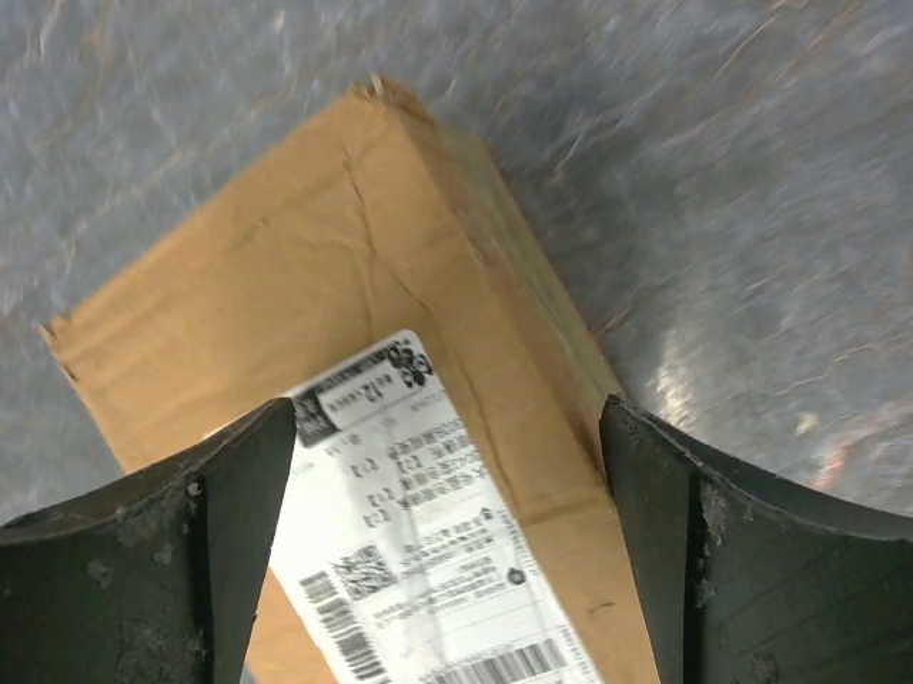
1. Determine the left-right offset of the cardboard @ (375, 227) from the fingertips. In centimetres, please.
left 1.7
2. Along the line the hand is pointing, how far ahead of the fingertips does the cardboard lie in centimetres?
3.2
